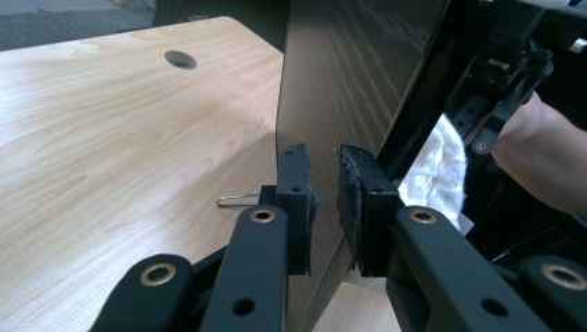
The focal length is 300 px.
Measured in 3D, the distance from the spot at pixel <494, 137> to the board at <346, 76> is eight centimetres.
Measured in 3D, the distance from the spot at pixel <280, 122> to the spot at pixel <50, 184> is twenty-five centimetres.
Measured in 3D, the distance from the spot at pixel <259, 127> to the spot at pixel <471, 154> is thirty-three centimetres.
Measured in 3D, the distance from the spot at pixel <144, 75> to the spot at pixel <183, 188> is twenty centimetres.
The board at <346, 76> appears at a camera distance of fifteen centimetres.
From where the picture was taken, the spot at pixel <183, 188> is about thirty-two centimetres away.
